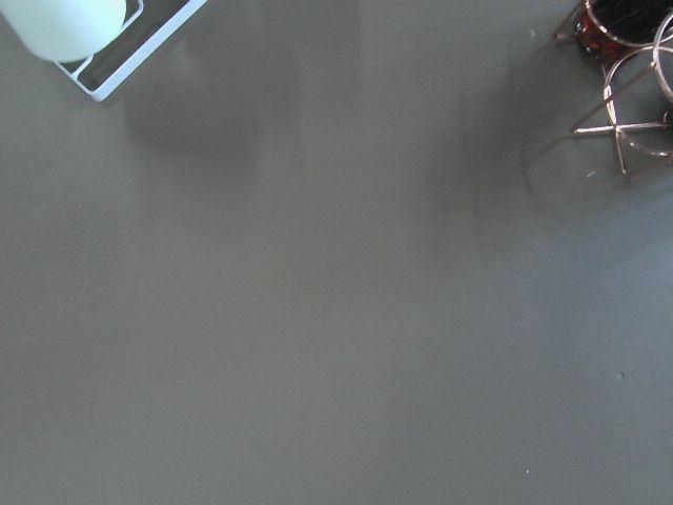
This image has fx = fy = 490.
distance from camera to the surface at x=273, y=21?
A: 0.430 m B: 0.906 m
A
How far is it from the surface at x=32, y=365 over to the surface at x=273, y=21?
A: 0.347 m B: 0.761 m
A
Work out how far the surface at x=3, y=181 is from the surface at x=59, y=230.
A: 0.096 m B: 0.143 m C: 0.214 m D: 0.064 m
D
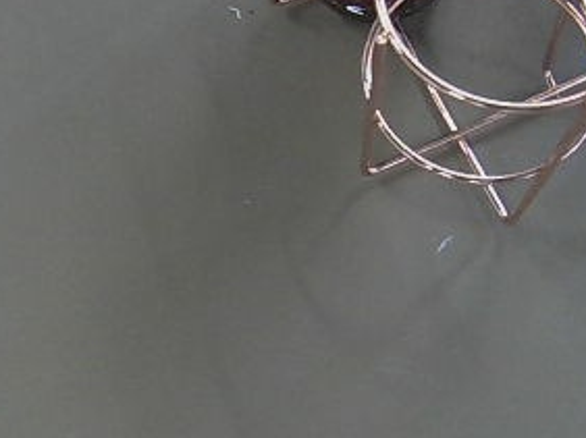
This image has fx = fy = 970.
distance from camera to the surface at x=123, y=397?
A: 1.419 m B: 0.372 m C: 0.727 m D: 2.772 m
B
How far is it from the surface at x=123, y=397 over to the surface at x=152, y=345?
0.023 m
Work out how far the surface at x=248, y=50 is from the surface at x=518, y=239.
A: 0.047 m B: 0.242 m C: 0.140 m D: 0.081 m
C
